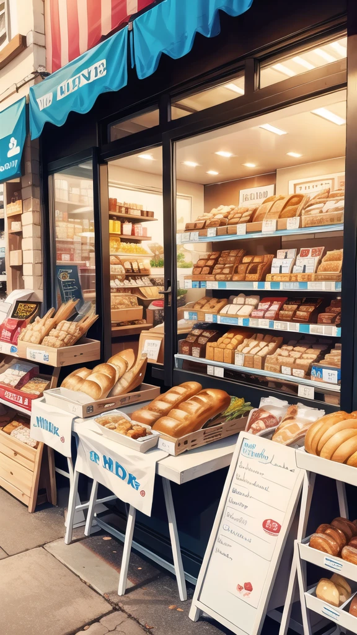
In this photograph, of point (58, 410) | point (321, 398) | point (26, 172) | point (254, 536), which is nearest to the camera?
point (254, 536)

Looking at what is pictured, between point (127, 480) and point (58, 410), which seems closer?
point (127, 480)

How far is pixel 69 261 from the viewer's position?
473cm

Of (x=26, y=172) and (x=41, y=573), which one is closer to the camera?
(x=41, y=573)

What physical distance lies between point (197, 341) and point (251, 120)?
4.95 ft

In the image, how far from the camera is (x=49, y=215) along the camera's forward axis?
485cm

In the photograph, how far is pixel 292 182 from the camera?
371 cm

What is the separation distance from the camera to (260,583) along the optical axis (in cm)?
211

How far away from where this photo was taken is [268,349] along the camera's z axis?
303 centimetres

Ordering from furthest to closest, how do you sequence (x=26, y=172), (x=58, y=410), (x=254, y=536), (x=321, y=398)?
1. (x=26, y=172)
2. (x=58, y=410)
3. (x=321, y=398)
4. (x=254, y=536)

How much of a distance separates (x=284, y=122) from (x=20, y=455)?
3.33 m

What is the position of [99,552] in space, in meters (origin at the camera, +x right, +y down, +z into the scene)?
(-0.53, 1.59, 3.17)

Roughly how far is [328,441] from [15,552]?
2368 mm

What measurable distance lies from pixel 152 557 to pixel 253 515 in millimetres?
1135

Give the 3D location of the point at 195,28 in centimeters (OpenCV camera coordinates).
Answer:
(9, -157, 255)

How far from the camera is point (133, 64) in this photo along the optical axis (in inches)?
120

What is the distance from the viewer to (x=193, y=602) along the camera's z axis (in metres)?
2.42

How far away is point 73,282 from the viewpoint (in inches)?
183

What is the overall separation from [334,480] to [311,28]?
7.68 ft

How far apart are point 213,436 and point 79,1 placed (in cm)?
389

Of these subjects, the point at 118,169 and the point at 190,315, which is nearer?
the point at 190,315

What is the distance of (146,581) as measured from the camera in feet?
9.36

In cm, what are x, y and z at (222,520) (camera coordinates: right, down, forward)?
(22, 103, 237)
